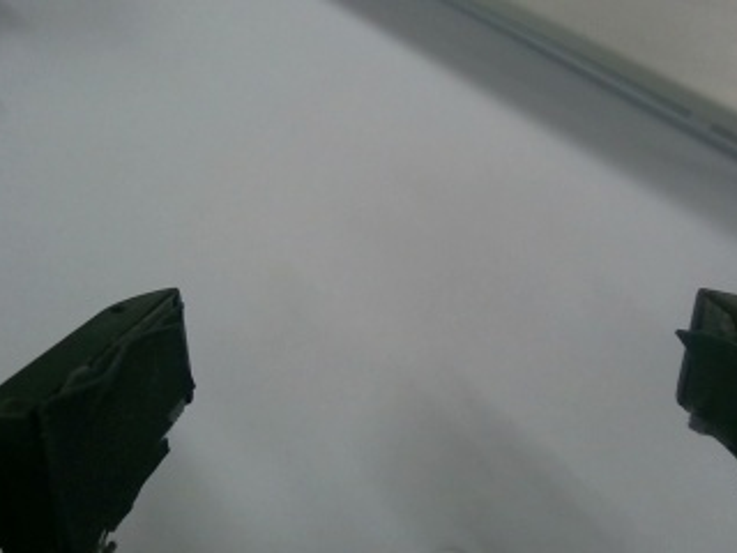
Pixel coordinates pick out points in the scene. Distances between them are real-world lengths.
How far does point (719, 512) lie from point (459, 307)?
0.295 feet

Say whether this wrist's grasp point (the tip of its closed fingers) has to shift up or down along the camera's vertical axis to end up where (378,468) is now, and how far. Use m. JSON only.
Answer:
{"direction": "down", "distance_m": 0.047}

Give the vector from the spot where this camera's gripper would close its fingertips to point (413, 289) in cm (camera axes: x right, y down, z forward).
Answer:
(0.2, -0.2, 5.7)

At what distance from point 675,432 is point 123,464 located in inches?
5.61

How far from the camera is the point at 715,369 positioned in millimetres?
77

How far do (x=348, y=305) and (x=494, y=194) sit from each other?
0.072 m

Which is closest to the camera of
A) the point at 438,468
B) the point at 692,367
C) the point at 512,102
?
the point at 692,367

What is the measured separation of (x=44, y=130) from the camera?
8.52 inches

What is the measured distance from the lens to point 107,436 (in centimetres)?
6.7

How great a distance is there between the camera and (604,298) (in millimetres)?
164

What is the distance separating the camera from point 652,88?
202 mm

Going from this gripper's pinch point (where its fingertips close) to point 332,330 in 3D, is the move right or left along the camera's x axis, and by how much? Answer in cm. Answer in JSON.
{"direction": "left", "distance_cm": 2.5}

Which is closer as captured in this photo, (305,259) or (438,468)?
(438,468)

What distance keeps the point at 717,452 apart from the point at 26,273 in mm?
228

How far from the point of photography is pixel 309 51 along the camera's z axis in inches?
9.47

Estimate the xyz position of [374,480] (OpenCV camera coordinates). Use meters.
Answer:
(0.002, 0.056, 0.138)

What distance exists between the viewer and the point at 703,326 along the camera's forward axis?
0.081 metres

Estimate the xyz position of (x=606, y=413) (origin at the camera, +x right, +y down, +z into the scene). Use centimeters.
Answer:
(7.0, 4.0, 14.4)

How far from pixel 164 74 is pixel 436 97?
0.413 ft

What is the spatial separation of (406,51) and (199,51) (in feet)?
0.326

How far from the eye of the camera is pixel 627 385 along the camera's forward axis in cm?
14.8

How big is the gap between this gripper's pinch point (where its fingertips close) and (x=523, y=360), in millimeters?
58

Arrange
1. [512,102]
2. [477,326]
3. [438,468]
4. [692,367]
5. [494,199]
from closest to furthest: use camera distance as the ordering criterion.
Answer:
[692,367], [438,468], [477,326], [494,199], [512,102]

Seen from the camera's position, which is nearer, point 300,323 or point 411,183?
point 300,323

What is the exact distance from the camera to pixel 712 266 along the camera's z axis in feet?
0.549

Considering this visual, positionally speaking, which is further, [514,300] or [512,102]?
[512,102]

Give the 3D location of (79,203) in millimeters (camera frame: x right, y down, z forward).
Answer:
(-110, -28, 195)
